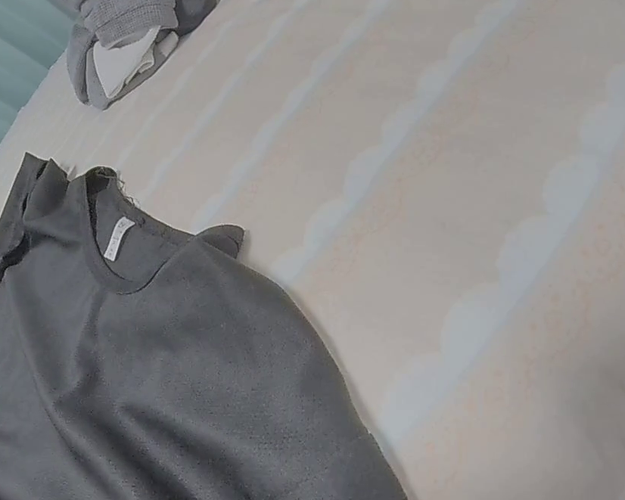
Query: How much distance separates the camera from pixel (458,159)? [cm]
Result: 16.1
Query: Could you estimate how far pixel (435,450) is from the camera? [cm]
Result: 10.9
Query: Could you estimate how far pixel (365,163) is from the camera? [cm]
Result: 18.1
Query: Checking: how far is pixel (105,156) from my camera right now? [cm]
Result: 34.6
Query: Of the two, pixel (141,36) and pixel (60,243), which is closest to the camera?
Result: pixel (60,243)
